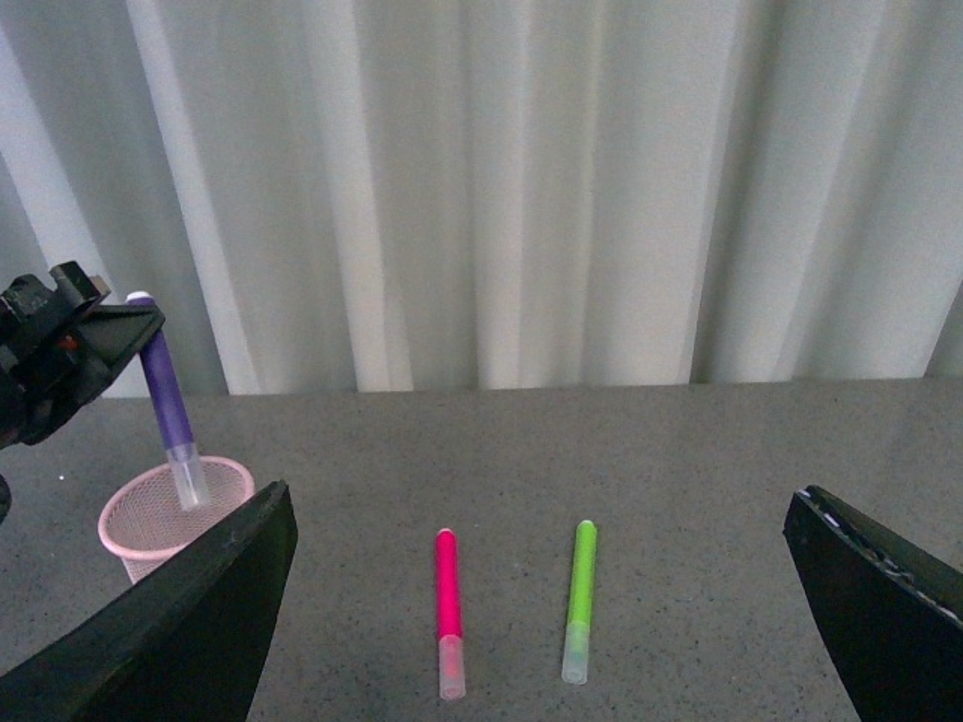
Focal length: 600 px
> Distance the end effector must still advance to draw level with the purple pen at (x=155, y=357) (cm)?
Approx. 21.9 cm.
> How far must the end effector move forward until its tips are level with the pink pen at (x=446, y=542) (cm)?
I'd say 25.8 cm.
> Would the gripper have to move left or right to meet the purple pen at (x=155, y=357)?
Looks like left.
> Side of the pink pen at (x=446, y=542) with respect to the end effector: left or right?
Pretty sure it's left.
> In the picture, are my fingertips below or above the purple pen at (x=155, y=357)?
The fingertips appear below the purple pen at (x=155, y=357) in the picture.
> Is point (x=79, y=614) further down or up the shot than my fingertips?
In the shot, point (x=79, y=614) appears further down.
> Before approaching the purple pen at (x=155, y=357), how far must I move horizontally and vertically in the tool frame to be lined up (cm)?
It's 19.3 cm to the left and 9.4 cm down in the gripper's frame.
